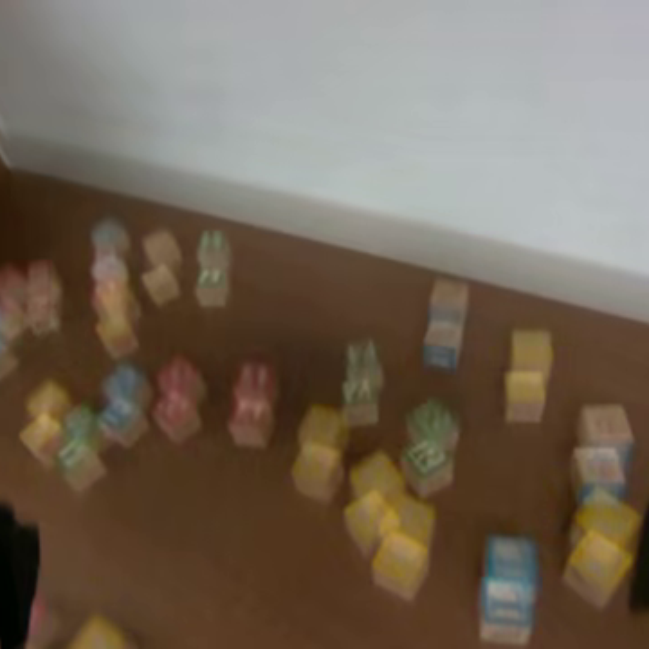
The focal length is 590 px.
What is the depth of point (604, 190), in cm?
50.8
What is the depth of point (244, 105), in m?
0.660
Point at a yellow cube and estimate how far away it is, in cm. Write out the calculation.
Position in the image: (374, 476)
Endpoints: (350, 477), (400, 471)
Size in the image = sqrt((400 - 350)^2 + (477 - 471)^2) = 50 px
Actual size ≈ 4.1 cm
Distance = focal length * actual size / size in the image = 590 * 4.1 / 50 = 48.4 cm
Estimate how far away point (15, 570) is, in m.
0.087
